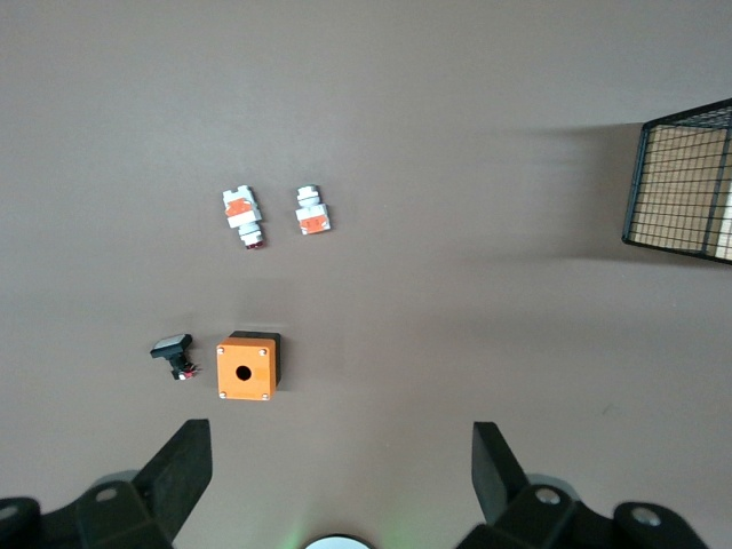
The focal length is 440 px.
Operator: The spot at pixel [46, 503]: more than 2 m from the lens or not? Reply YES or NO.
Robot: NO.
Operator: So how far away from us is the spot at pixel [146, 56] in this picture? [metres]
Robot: Roughly 0.586 m.
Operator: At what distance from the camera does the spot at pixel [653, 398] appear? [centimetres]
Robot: Roughly 64.4 cm.
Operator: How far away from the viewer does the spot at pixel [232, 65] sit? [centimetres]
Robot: Roughly 58.4 cm.
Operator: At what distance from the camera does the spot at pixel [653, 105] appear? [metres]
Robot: Roughly 0.568 m.
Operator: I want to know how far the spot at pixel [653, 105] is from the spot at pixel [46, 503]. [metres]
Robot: Roughly 1.094 m.
